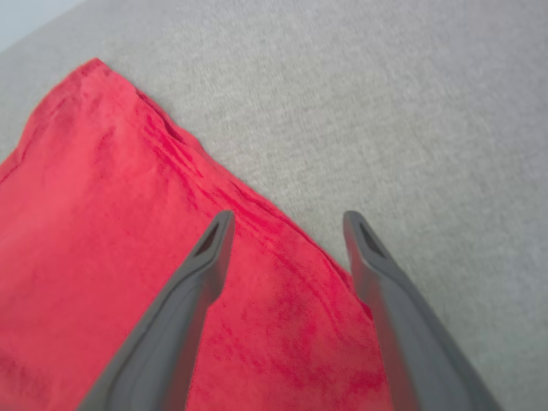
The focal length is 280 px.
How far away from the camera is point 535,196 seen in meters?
0.12

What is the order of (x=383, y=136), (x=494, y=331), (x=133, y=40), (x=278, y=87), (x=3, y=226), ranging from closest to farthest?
1. (x=494, y=331)
2. (x=383, y=136)
3. (x=278, y=87)
4. (x=3, y=226)
5. (x=133, y=40)

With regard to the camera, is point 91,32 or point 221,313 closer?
point 221,313

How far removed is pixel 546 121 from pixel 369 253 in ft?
0.42

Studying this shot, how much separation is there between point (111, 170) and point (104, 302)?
0.09 m

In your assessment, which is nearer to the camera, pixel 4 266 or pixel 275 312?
pixel 275 312

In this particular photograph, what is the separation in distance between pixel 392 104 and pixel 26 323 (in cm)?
25.4

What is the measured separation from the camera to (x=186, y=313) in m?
0.07

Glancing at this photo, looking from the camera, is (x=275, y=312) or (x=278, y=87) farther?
(x=278, y=87)

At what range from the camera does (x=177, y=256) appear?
159 mm

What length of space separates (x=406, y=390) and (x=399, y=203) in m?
0.10

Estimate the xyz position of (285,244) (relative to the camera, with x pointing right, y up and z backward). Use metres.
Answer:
(0.006, -0.020, -0.146)

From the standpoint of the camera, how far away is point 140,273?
16.3 cm

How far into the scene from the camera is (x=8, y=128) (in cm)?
25.8

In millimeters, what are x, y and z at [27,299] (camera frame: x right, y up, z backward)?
(-155, -59, -175)

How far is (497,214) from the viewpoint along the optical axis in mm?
125

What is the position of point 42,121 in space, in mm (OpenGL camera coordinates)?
(-186, 67, -224)

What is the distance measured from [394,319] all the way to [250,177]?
0.377 feet

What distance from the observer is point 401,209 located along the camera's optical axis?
13.7cm

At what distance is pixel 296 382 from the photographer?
12.6 cm

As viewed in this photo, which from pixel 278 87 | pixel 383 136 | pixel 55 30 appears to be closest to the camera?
pixel 383 136

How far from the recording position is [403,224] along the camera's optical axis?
0.14 metres

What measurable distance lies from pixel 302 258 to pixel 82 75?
239mm
